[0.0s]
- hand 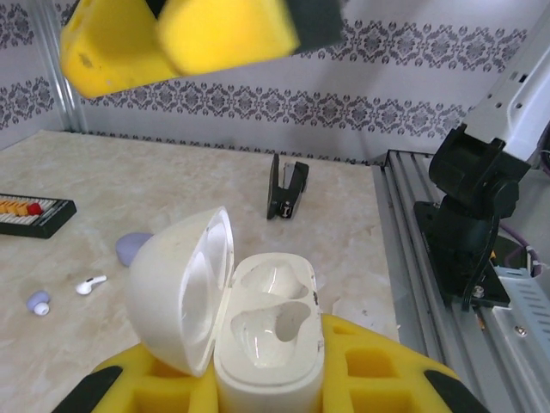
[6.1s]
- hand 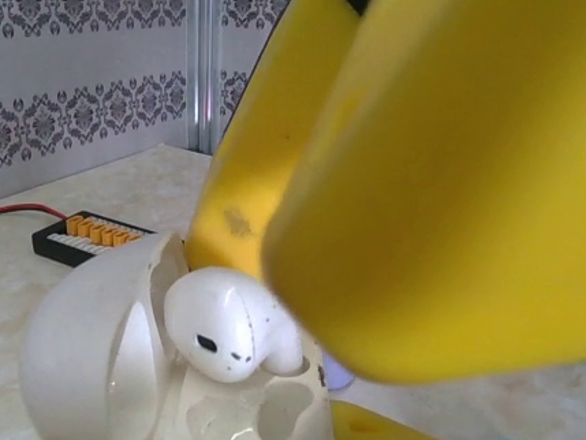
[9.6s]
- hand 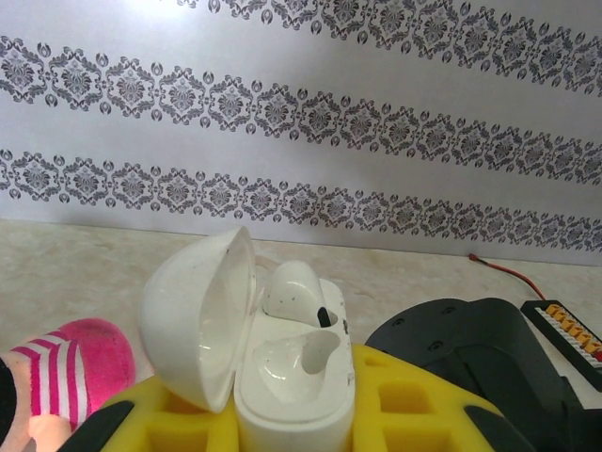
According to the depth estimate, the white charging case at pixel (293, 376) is 2.5 in from the camera.
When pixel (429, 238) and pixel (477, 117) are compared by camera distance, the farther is pixel (429, 238).
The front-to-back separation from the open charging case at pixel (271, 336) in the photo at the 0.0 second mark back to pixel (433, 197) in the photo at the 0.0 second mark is 19.2 in.
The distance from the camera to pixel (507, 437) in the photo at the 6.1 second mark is 12.5 in.
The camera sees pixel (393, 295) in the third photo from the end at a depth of 14.9 in.
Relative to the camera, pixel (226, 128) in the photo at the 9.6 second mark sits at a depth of 19.4 in.
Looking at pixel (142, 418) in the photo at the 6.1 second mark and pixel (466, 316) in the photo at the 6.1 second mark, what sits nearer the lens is pixel (466, 316) in the photo at the 6.1 second mark.
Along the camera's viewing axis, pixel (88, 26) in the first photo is 5.5 in out.
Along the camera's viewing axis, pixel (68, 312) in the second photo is 2.3 in out.
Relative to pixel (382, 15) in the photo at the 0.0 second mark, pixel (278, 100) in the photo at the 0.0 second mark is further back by 4.4 in.
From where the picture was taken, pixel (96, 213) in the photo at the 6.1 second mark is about 21.8 in away.
